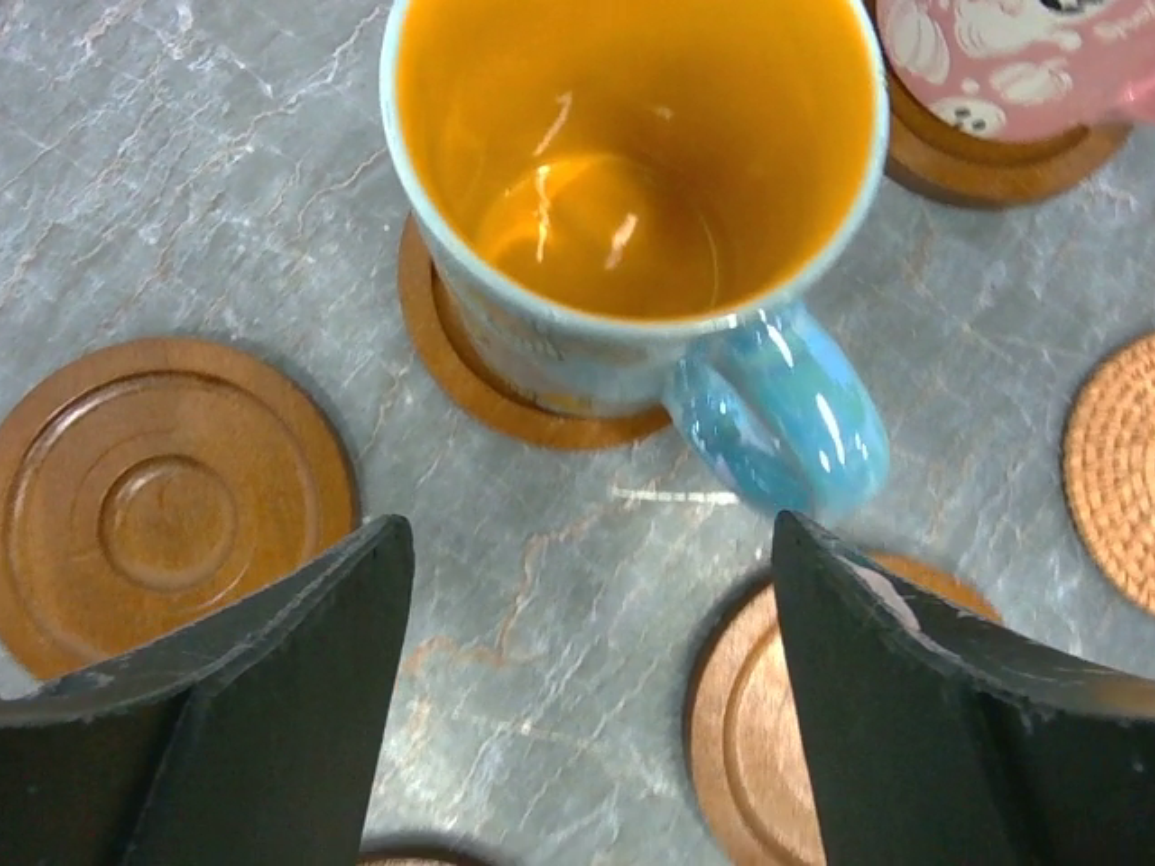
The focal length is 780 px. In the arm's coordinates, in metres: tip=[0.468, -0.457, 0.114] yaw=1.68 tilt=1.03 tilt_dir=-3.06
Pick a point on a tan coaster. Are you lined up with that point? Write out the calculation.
Tan coaster: pixel (960, 170)
Going straight down, the gripper lands at: (577, 538)
Offset right in the picture ≈ 0.123 m
Offset up in the picture ≈ 0.116 m
Picture right, in the arm's axes = (cos(yaw), sin(yaw)) = (cos(1.68), sin(1.68)) = (-0.109, 0.994)
Picture up, in the arm's axes = (-sin(yaw), cos(yaw)) = (-0.994, -0.109)
Move = offset right * picture right + offset up * picture up = 0.123 * (-0.109, 0.994) + 0.116 * (-0.994, -0.109) = (-0.129, 0.110) m
New position = tip + move = (0.468, -0.457) + (-0.129, 0.110) = (0.339, -0.347) m
Distance to move = sqrt((-0.129)^2 + 0.110^2) = 0.170 m
Lined up (within 0.02 m)? 0.170 >= 0.02, so no
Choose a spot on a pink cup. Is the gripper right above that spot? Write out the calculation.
Pink cup: pixel (1024, 67)
Going straight down, the gripper lands at: (577, 538)
Offset right in the picture ≈ 0.120 m
Offset up in the picture ≈ 0.126 m
Picture right, in the arm's axes = (cos(yaw), sin(yaw)) = (cos(1.68), sin(1.68)) = (-0.109, 0.994)
Picture up, in the arm's axes = (-sin(yaw), cos(yaw)) = (-0.994, -0.109)
Move = offset right * picture right + offset up * picture up = 0.120 * (-0.109, 0.994) + 0.126 * (-0.994, -0.109) = (-0.138, 0.106) m
New position = tip + move = (0.468, -0.457) + (-0.138, 0.106) = (0.330, -0.351) m
Distance to move = sqrt((-0.138)^2 + 0.106^2) = 0.174 m
Lined up (within 0.02 m)? 0.174 >= 0.02, so no
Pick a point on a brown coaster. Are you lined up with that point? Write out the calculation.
Brown coaster: pixel (163, 488)
Going straight down, the gripper lands at: (577, 538)
Offset right in the picture ≈ -0.124 m
Offset up in the picture ≈ 0.016 m
Picture right, in the arm's axes = (cos(yaw), sin(yaw)) = (cos(1.68), sin(1.68)) = (-0.109, 0.994)
Picture up, in the arm's axes = (-sin(yaw), cos(yaw)) = (-0.994, -0.109)
Move = offset right * picture right + offset up * picture up = -0.124 * (-0.109, 0.994) + 0.016 * (-0.994, -0.109) = (-0.002, -0.125) m
New position = tip + move = (0.468, -0.457) + (-0.002, -0.125) = (0.466, -0.582) m
Distance to move = sqrt((-0.002)^2 + (-0.125)^2) = 0.125 m
Lined up (within 0.02 m)? 0.125 >= 0.02, so no
